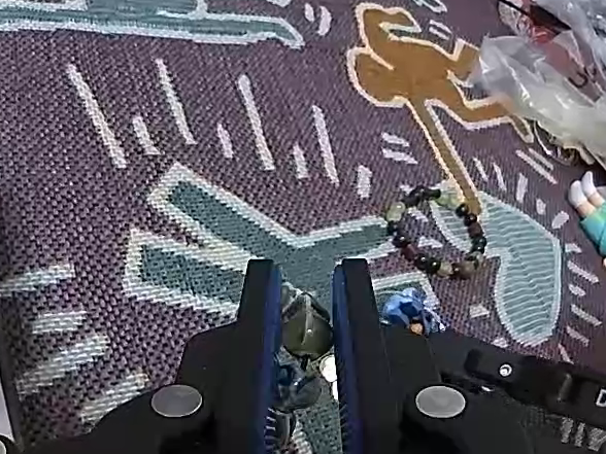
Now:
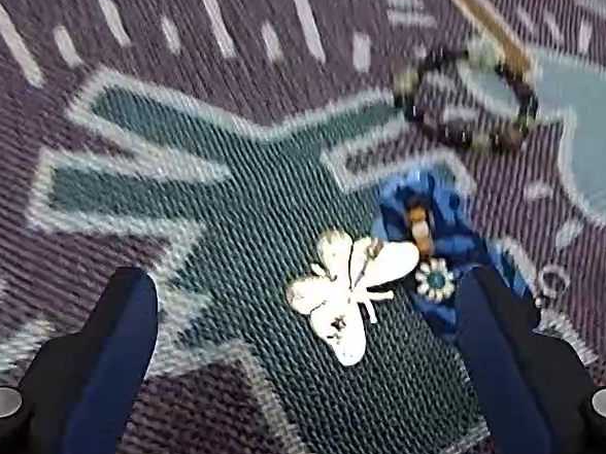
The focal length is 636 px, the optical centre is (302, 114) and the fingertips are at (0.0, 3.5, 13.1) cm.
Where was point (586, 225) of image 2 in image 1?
[510, 342]
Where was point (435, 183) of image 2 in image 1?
[419, 301]
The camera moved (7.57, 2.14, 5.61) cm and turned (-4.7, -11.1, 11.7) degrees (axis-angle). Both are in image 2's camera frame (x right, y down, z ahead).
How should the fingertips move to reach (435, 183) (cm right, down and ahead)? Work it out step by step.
In image 1: (419, 301)
Lens distortion: small
Without the rotation = (419, 301) rotated by (4.7, 11.1, -11.7) degrees = (581, 214)
Disparity in x = 581 - 435 = 146 px
Pixels from centre = 581 - 302 = 279 px
Depth = (focal length * move right - pixels from centre * move ahead) / disparity = (636 * 7.57 - 279 * 5.61) / 146 = (4814.52 - 1565.19) / 146 = 3249.33 / 146 = 22.3 cm
Right of the camera = (x - centre x) * depth / focal length = (435 - 302) * 22.3 / 636 = 4.7 cm
Down from the camera = (y - centre y) * depth / focal length = (183 - 114) * 22.3 / 636 = 2.4 cm
From the fingertips = (right, down, depth) - fingertips = (4.7, 2.4, 22.3) - (0.0, 3.5, 13.1) = (4.7, -1.1, 9.2) cm
Between the fingers? no
